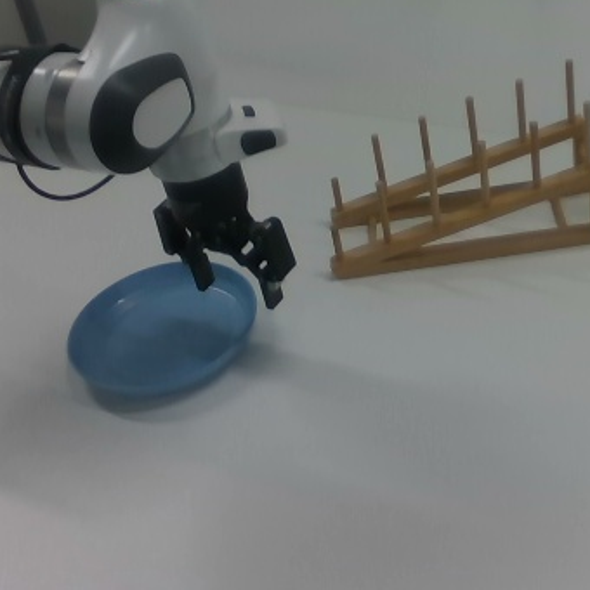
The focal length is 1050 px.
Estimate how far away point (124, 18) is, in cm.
85.2
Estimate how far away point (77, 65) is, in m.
0.838
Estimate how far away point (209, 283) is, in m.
1.096
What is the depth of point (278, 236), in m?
0.997
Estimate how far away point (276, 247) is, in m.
0.996
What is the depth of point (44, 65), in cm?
85.1
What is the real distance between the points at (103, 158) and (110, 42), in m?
0.094
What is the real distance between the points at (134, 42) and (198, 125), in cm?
10.6
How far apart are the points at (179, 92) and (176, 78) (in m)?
0.013
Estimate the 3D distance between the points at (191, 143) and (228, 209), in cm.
8.5
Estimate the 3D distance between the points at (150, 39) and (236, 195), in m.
0.189
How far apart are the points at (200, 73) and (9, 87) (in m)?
0.156
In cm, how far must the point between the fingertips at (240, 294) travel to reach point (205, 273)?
4.5
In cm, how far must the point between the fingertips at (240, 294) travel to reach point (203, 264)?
5.0
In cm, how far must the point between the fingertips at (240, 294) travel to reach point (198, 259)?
5.6
